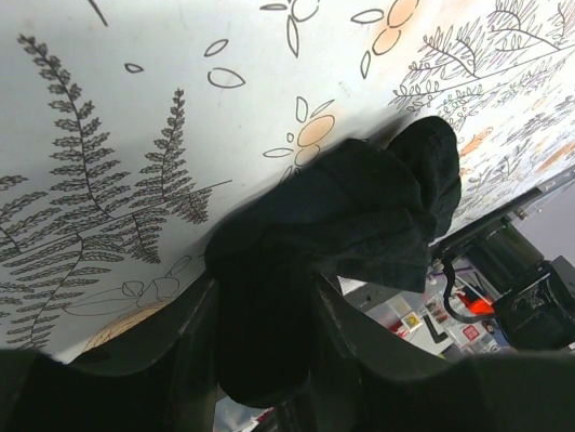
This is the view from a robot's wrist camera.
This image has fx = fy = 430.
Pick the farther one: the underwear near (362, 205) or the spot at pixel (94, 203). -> underwear near (362, 205)
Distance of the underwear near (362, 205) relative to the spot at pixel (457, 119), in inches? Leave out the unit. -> 2.9
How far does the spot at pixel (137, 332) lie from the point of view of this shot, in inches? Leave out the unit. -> 3.4
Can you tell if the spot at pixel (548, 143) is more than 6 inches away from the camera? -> Yes.
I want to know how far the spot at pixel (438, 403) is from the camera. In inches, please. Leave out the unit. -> 1.7
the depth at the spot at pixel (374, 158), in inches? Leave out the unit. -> 5.3
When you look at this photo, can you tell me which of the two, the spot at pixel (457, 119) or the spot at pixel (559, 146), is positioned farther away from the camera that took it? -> spot at pixel (559, 146)
